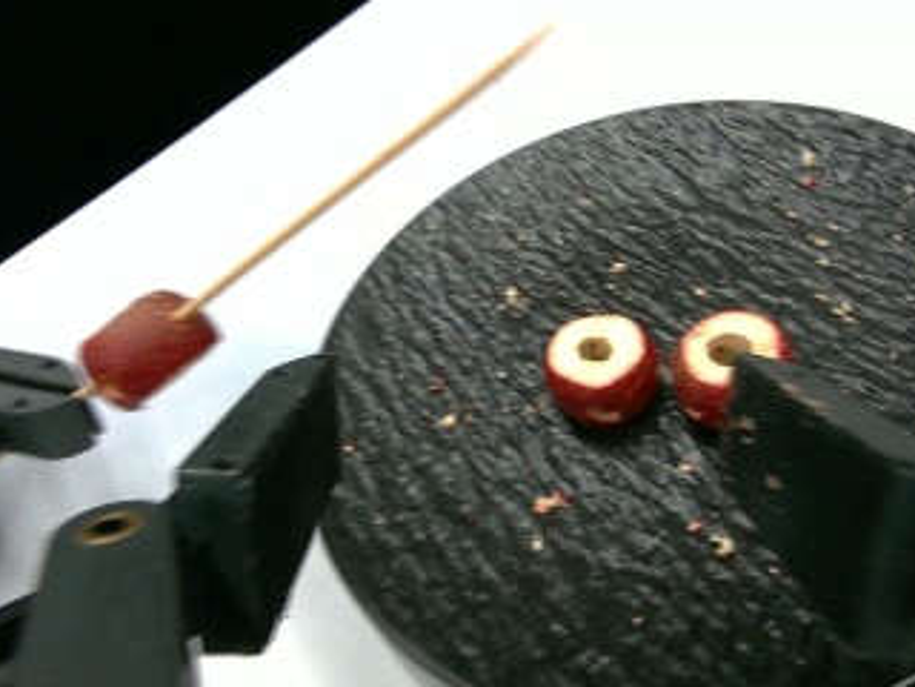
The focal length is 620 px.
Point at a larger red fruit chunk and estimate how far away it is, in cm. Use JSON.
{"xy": [144, 347], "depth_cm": 13.1}
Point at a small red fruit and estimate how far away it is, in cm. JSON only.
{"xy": [601, 382], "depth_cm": 16.3}
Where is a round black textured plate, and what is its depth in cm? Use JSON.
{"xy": [784, 210], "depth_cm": 19.4}
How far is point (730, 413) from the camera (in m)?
0.098
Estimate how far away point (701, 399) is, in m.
0.153
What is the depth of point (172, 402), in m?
0.271
